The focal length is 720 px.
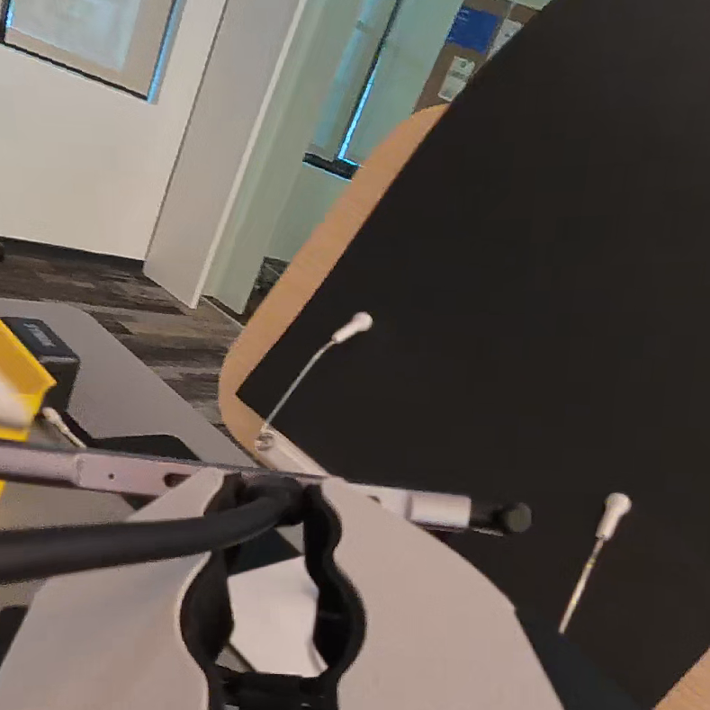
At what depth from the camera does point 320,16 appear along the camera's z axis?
3.65 m

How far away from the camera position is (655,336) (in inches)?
15.07

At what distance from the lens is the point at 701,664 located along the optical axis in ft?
1.03

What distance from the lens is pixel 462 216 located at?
0.45 m

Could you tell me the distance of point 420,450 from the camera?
39.6 cm

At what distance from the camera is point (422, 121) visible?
479 millimetres

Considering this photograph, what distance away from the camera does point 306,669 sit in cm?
45.0

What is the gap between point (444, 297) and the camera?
429mm

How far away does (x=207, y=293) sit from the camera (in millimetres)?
3959
